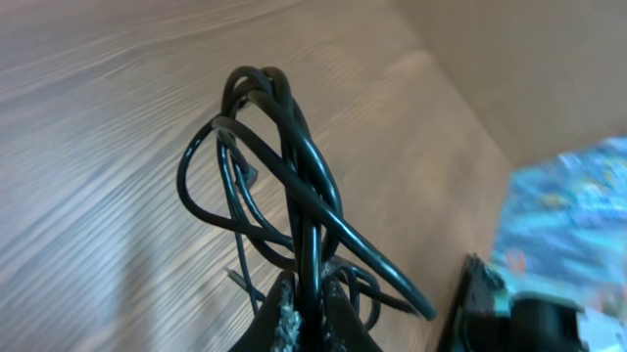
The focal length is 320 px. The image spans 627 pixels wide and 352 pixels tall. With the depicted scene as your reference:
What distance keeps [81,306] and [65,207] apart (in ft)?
0.294

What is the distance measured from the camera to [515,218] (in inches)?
38.22

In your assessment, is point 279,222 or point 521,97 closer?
point 279,222

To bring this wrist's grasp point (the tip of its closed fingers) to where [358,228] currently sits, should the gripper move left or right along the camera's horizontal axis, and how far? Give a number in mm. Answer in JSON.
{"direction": "right", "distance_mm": 66}

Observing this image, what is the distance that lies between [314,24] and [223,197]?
38.8 centimetres

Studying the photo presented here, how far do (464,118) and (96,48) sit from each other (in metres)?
0.769

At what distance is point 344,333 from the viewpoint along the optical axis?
60mm

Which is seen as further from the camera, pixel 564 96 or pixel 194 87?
pixel 564 96

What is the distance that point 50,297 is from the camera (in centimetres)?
26.2

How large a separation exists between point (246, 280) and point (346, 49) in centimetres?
47.1

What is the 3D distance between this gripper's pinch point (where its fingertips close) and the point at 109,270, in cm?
27.6

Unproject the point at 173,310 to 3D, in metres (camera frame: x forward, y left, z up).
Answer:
(0.309, 0.137, -0.131)

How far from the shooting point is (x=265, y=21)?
0.518 meters

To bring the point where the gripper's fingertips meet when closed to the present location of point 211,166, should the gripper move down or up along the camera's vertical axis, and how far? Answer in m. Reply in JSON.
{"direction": "up", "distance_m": 0.045}

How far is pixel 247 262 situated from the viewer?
1.198 ft

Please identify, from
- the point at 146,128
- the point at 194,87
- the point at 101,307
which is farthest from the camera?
the point at 194,87

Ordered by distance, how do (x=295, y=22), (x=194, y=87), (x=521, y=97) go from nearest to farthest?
(x=194, y=87) → (x=295, y=22) → (x=521, y=97)

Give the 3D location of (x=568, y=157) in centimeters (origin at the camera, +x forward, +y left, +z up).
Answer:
(78.8, -63.5, 4.7)

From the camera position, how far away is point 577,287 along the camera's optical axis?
98.6cm

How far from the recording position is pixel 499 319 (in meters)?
0.437

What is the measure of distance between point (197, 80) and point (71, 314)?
11.23 inches

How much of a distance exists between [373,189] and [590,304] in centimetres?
98.1

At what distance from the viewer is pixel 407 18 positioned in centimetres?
80.6

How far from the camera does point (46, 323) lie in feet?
0.840

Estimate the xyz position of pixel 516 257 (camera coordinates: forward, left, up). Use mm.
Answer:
(1052, -674, -271)

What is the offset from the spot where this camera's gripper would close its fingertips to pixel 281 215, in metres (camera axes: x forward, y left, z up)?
(0.317, 0.041, -0.017)
